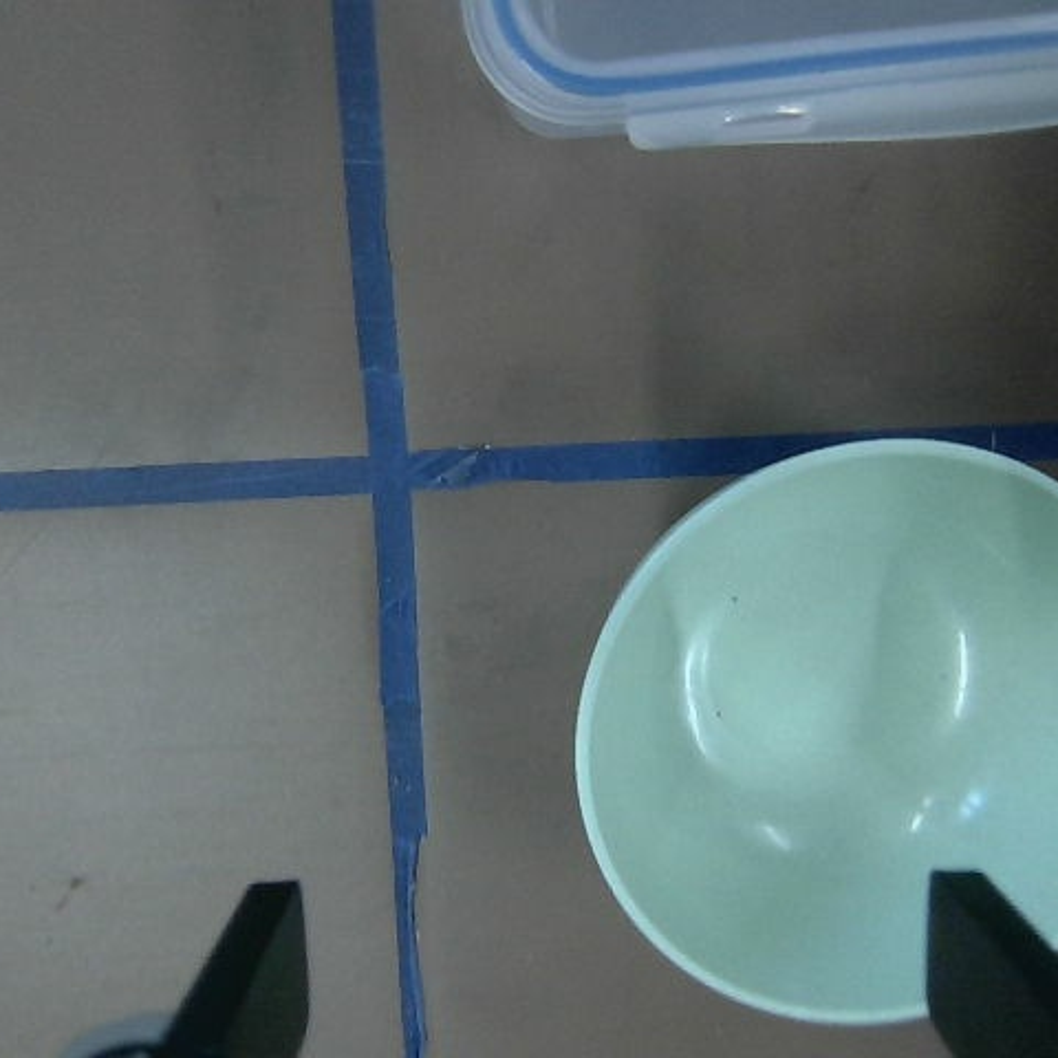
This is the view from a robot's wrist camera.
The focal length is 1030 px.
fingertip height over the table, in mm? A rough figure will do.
118
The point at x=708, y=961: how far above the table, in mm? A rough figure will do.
53
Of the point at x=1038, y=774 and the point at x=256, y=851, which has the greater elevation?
point at x=1038, y=774
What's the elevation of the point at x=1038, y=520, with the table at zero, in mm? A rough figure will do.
43
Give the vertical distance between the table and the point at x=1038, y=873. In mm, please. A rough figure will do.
42
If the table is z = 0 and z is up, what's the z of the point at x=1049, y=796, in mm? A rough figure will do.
35
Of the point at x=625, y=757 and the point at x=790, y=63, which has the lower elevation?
point at x=625, y=757
